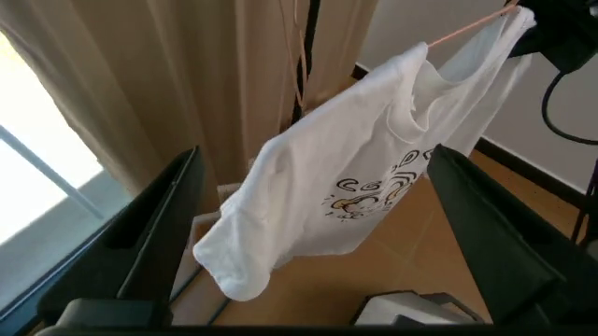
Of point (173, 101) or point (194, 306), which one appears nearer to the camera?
point (173, 101)

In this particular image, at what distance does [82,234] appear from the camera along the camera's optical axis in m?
1.18

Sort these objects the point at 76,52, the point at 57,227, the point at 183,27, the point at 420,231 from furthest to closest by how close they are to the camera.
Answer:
the point at 420,231 > the point at 57,227 > the point at 183,27 > the point at 76,52

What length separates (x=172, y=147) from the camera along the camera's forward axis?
81.9 cm

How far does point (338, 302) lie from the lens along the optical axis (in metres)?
1.19

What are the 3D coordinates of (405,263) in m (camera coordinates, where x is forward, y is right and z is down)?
(1.299, 0.466, 0.410)

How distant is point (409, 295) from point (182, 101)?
0.90m

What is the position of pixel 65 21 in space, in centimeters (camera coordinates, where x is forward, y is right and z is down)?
(44.2, -33.1, -21.1)

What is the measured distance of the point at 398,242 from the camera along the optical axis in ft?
4.42

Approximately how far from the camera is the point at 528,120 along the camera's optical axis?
1.42m

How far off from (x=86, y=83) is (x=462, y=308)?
1212 mm

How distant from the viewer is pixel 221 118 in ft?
3.21

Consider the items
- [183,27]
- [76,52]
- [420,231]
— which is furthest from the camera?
[420,231]

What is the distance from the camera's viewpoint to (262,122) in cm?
124.6

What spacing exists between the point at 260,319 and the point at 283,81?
0.88 meters

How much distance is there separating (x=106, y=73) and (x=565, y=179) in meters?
1.92

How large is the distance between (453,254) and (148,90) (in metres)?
1.34

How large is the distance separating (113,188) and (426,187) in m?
1.39

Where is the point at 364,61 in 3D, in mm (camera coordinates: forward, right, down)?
(1754, 397, -607)

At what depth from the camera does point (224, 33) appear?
2.381ft

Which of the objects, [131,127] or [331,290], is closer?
[131,127]

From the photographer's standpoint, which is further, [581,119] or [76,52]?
[581,119]

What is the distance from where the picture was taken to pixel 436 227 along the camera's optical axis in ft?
4.60
